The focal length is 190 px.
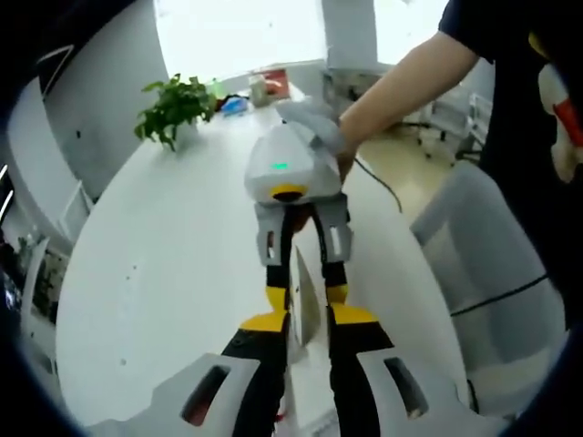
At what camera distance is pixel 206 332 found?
23.9 centimetres

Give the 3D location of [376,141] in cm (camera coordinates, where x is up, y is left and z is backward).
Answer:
(92.1, -97.3, -207.5)

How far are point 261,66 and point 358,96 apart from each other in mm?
1116

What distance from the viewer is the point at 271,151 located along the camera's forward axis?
12.3cm

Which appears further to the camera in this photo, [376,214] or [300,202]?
[376,214]

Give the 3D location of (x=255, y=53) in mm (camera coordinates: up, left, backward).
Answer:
(1759, 435, -1481)

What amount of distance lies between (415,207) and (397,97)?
146.7 cm

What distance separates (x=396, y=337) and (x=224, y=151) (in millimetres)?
678

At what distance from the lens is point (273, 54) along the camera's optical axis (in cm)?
152.9

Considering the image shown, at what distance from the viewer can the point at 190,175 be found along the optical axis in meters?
0.536

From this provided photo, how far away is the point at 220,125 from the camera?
31.98 inches

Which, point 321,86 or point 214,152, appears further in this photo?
point 321,86

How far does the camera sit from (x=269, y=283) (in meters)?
0.182

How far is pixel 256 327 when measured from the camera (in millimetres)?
85

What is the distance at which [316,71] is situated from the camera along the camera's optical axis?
5.530 feet

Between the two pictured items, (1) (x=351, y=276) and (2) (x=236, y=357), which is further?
(1) (x=351, y=276)

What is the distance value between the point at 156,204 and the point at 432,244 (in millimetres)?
697

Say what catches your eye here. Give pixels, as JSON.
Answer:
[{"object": "tube", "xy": [305, 300]}]
